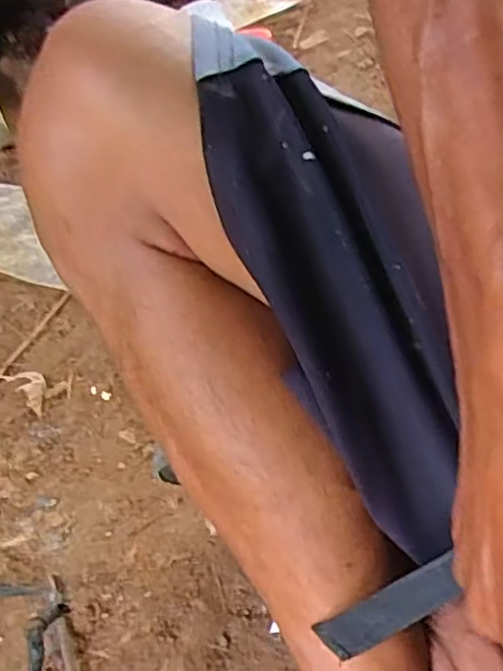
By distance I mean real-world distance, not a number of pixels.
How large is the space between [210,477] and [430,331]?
0.125 metres

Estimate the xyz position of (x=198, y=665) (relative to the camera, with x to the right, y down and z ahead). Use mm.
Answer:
(-34, 214, 438)

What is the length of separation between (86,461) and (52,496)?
35mm

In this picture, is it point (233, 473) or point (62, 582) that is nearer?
point (233, 473)

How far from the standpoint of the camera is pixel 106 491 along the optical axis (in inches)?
20.06

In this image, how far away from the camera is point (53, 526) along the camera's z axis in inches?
19.70

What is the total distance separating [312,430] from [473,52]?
17.1 cm

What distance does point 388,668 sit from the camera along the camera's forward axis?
342 millimetres

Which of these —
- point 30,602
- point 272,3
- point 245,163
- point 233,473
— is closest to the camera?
point 245,163

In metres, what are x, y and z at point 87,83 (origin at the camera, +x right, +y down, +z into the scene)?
(-0.067, -0.103, 0.300)

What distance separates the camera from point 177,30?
0.309m

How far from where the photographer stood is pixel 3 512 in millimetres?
511

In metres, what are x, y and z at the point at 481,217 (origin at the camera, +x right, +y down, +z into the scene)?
(0.072, -0.037, 0.216)

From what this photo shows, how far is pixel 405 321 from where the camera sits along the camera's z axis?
0.313 meters

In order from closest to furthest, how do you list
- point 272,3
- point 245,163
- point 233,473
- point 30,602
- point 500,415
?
1. point 500,415
2. point 245,163
3. point 233,473
4. point 30,602
5. point 272,3

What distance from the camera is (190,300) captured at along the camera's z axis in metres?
0.321

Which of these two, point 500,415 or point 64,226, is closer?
point 500,415

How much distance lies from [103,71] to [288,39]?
0.556 metres

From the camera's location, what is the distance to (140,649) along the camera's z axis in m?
0.448

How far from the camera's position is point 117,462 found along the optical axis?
522mm

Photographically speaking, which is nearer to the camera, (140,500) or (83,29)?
(83,29)

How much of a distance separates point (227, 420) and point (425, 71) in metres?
0.168
